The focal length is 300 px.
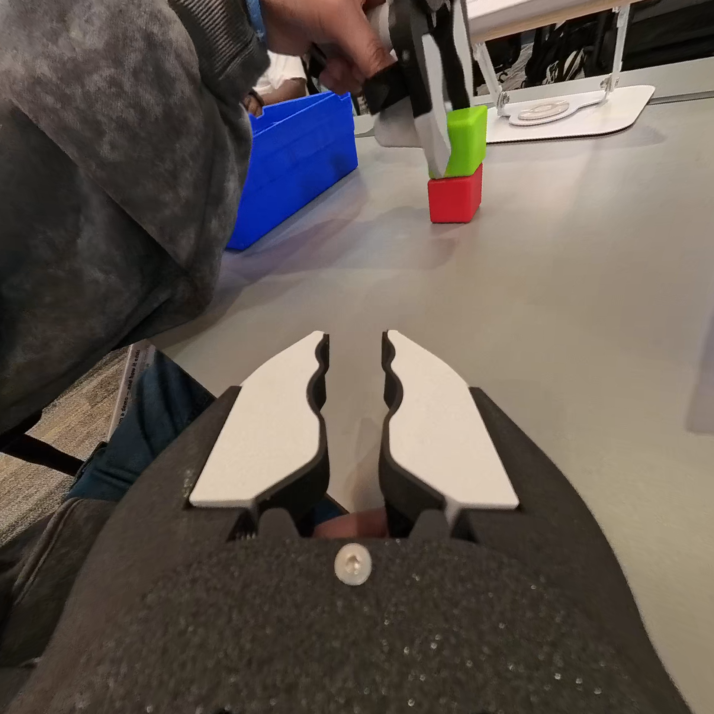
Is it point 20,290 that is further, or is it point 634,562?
point 20,290

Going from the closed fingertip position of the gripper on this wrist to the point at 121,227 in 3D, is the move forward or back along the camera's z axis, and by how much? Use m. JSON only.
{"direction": "forward", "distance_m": 0.087}

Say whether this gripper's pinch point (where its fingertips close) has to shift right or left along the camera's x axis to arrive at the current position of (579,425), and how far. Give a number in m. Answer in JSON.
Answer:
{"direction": "right", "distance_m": 0.110}

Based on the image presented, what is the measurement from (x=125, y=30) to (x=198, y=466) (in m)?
0.264

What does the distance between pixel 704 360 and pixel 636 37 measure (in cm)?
182.1

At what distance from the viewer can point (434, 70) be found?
21.3 cm

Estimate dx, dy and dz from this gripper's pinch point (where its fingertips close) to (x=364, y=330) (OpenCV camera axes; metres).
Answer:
(0.007, -0.011, 0.091)

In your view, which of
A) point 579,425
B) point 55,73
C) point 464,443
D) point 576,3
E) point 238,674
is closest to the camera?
point 238,674

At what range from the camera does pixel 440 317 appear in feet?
0.728

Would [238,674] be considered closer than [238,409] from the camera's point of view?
Yes

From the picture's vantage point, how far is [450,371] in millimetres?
101

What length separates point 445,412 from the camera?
85mm

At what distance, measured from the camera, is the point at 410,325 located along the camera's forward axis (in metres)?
0.224

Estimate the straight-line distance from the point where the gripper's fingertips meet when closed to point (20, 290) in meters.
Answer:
0.248

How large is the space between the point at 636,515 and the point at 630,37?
191.2cm

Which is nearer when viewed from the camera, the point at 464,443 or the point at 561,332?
the point at 464,443

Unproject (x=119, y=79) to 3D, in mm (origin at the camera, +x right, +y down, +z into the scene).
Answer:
(-145, -170, 184)

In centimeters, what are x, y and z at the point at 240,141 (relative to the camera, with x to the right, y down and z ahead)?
(-10.0, -18.5, 25.8)

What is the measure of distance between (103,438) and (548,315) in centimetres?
164.4

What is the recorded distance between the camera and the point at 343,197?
432 millimetres

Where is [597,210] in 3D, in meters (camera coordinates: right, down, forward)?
(0.206, -0.125, 0.257)

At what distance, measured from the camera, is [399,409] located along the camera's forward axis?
0.281ft

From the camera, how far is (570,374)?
0.543 ft

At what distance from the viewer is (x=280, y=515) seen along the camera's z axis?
2.32 inches

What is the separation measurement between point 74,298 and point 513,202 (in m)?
0.398

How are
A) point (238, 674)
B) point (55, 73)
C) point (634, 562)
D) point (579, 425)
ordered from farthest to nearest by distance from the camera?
point (55, 73) → point (579, 425) → point (634, 562) → point (238, 674)
